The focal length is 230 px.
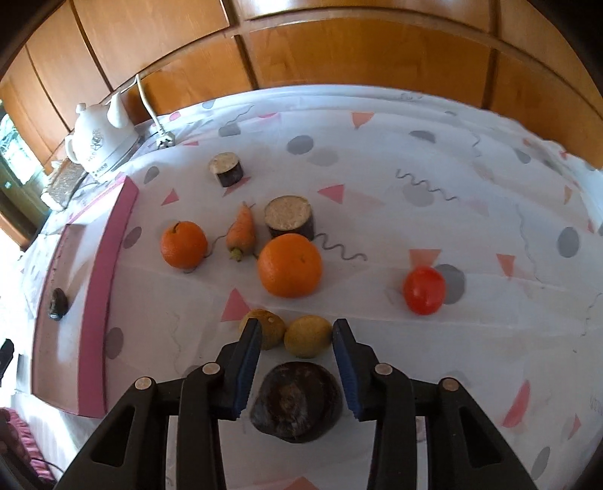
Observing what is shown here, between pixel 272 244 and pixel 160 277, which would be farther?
pixel 160 277

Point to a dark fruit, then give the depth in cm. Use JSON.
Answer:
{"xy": [296, 401], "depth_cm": 9.9}

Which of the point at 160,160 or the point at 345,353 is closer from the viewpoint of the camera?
the point at 345,353

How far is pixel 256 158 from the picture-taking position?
0.24 meters

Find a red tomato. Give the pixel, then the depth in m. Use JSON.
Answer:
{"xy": [424, 289], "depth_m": 0.123}

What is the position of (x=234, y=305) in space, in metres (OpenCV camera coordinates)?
(-0.043, 0.030, 0.159)

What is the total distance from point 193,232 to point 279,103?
253 millimetres

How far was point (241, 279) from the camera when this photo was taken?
16.9 cm

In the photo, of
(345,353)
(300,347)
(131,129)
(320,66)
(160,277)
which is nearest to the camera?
(345,353)

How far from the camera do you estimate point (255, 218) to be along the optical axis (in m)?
0.20

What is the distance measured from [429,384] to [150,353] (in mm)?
185

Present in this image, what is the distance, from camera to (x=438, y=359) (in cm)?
11.7

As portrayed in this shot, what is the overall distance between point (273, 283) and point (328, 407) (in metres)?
0.08

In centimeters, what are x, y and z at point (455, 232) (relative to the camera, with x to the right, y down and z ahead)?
(13.1, -2.5, 15.7)

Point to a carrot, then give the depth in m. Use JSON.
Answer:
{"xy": [241, 234], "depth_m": 0.170}

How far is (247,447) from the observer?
10.7 centimetres

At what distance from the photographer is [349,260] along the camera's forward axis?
0.535ft

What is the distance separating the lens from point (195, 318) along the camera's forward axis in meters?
0.16

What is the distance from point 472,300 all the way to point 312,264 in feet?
0.39

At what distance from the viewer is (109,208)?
26.7cm
